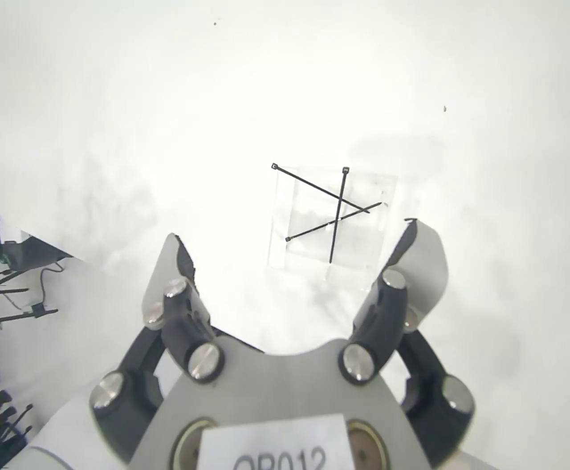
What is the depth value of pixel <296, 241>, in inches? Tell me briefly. Along the camera's viewing axis, pixel <296, 241> is 8.6 in out.
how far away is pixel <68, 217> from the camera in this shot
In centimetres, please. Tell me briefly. Looking through the camera, pixel <68, 217> is about 36.4 cm away.
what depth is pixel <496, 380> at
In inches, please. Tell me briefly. In camera coordinates, pixel <496, 380> has a depth of 6.9 in.
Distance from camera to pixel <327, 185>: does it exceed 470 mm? no
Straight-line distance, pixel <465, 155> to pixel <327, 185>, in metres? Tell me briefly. The direct distance between pixel <465, 155> and pixel <327, 185> works out to 0.109 m.
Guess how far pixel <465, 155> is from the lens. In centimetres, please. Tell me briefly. Looking through the camera, pixel <465, 155> is about 15.9 cm away.
